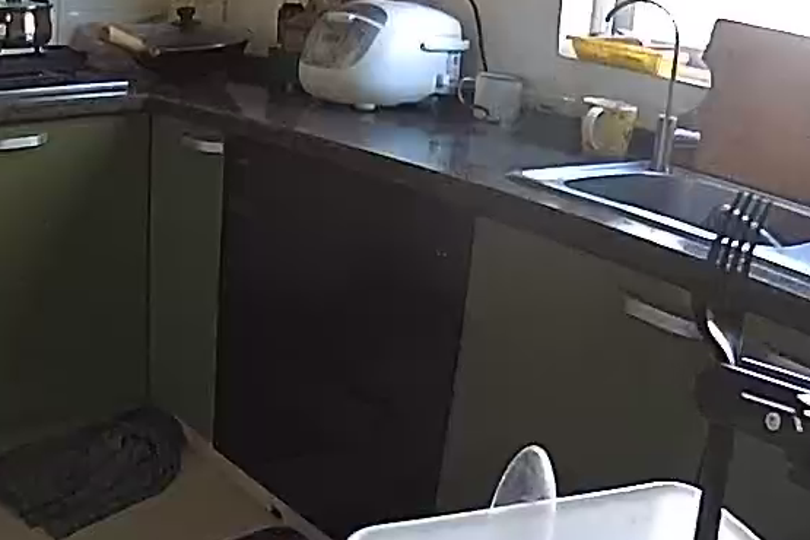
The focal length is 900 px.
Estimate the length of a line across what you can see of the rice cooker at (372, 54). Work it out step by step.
Physical size ≈ 32.4 cm
Opposite edges: (299, 54), (464, 54)
Size in the image = 464 - 299 = 165 px
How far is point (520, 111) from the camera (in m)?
1.685
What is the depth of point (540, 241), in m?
1.081
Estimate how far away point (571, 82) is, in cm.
161.8
